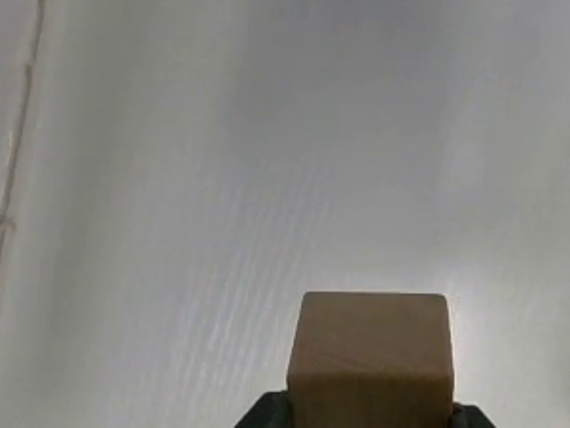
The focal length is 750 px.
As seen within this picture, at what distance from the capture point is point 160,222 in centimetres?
33.0

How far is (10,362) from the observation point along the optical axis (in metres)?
0.347

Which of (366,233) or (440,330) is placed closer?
(440,330)

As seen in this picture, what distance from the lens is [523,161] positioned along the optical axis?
305 mm

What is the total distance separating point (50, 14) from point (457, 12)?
0.163 metres

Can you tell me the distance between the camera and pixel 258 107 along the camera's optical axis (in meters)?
0.318

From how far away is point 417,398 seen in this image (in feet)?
0.421

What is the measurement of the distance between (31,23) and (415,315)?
0.237m

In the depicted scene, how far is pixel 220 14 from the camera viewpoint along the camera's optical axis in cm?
31.6

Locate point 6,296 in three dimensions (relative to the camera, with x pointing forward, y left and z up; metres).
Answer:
(0.343, 0.121, -0.037)

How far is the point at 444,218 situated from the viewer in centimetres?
31.2

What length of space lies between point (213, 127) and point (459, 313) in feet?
0.426

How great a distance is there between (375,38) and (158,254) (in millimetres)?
129

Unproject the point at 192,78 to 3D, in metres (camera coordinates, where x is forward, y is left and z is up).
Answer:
(0.321, 0.036, 0.054)

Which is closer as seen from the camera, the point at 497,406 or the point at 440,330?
the point at 440,330

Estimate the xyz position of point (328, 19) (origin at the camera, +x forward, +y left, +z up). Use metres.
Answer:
(0.311, -0.018, 0.077)

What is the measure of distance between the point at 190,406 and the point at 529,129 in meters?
0.191

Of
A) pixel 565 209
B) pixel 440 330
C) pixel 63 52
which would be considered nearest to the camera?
pixel 440 330

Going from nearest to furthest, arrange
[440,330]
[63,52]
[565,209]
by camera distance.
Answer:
[440,330] → [565,209] → [63,52]

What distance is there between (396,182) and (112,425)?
0.170 m

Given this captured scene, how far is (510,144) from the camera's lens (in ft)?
1.001

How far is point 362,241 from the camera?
31.8 cm

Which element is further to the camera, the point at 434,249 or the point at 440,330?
the point at 434,249
